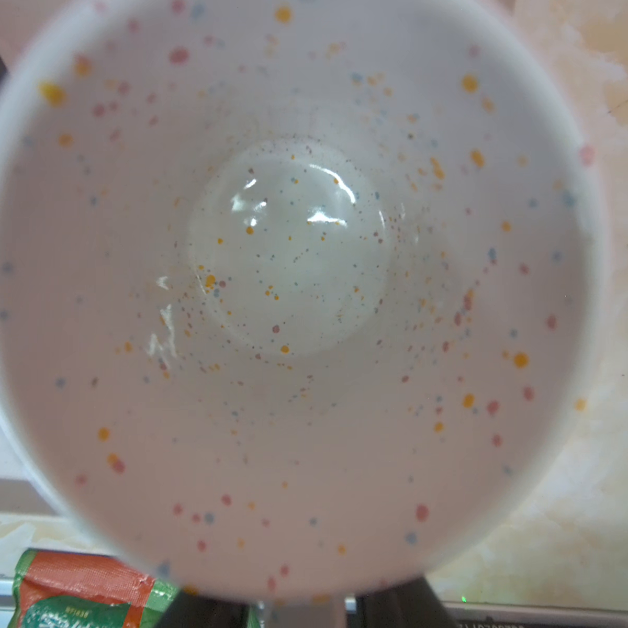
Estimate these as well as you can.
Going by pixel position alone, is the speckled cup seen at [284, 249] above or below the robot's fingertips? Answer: above
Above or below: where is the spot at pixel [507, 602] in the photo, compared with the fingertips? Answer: below
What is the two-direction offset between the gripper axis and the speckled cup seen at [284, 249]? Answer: 0.006 meters left and 0.047 meters up
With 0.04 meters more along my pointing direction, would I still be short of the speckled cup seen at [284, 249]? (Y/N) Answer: Y
